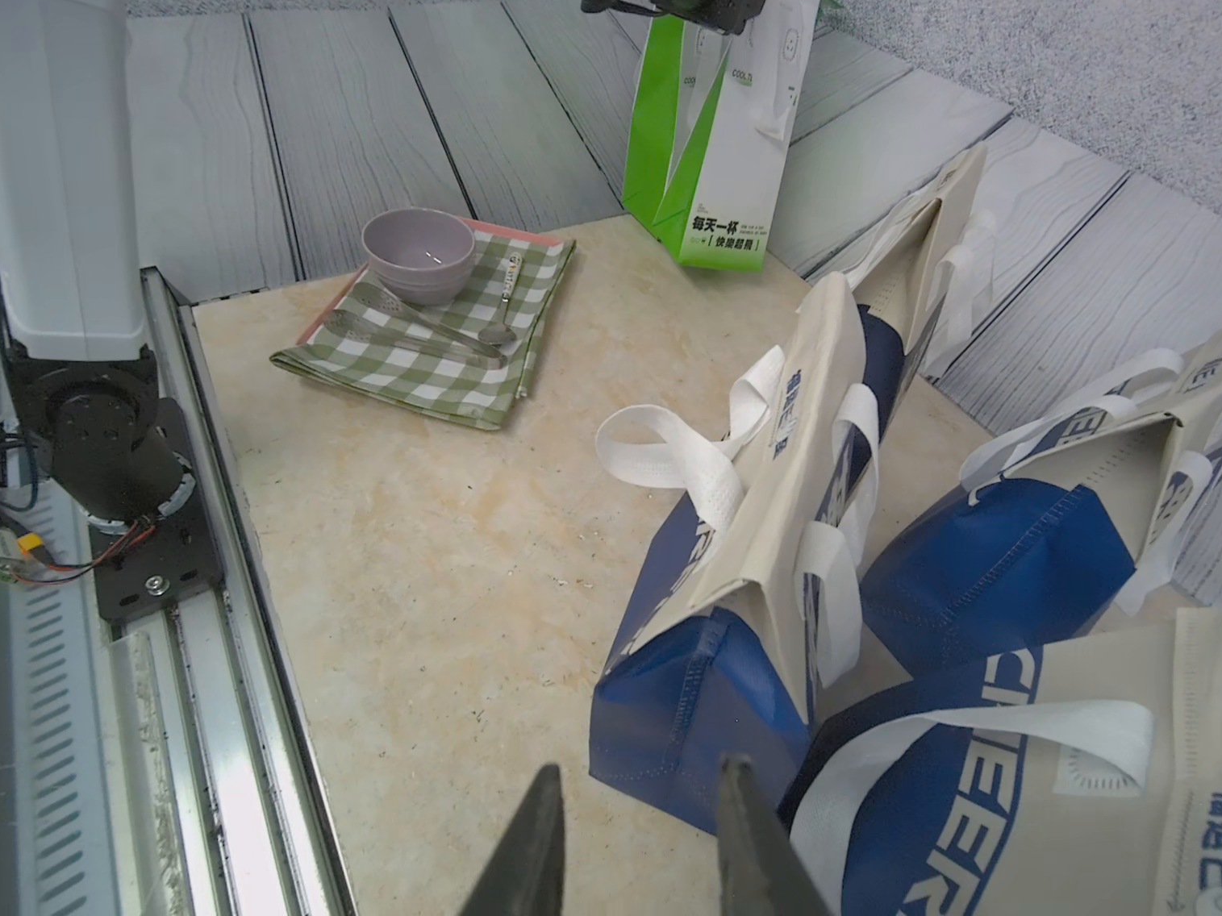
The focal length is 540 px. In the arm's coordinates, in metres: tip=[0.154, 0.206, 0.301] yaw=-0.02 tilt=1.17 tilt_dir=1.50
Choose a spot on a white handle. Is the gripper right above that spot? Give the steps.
White handle: at (1111, 729)
Spot straight below the gripper: (589, 900)
Error right in the picture ~ 0.165 m
Error up in the picture ~ 0.034 m
Picture right, in the arm's axes = (cos(yaw), sin(yaw)) = (cos(-0.02), sin(-0.02)) = (1.000, -0.020)
Picture up, in the arm's axes = (-sin(yaw), cos(yaw)) = (0.020, 1.000)
Move = error right * picture right + error up * picture up = 0.165 * (1.000, -0.020) + 0.034 * (0.020, 1.000) = (0.166, 0.031) m
Goal = tip + move = (0.154, 0.206) + (0.166, 0.031) = (0.320, 0.237) m
Length of the move = sqrt(0.166**2 + 0.031**2) = 0.169 m
Lined up (within 0.02 m)? 0.169 >= 0.02, so no
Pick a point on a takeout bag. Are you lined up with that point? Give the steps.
Takeout bag: at (702, 712)
Spot straight below the gripper: (589, 900)
Error right in the picture ~ 0.039 m
Error up in the picture ~ 0.053 m
Picture right, in the arm's axes = (cos(yaw), sin(yaw)) = (cos(-0.02), sin(-0.02)) = (1.000, -0.020)
Picture up, in the arm's axes = (-sin(yaw), cos(yaw)) = (0.020, 1.000)
Move = error right * picture right + error up * picture up = 0.039 * (1.000, -0.020) + 0.053 * (0.020, 1.000) = (0.040, 0.052) m
Goal = tip + move = (0.154, 0.206) + (0.040, 0.052) = (0.194, 0.258) m
Length of the move = sqrt(0.040**2 + 0.052**2) = 0.066 m
Lined up (within 0.02 m)? 0.066 >= 0.02, so no
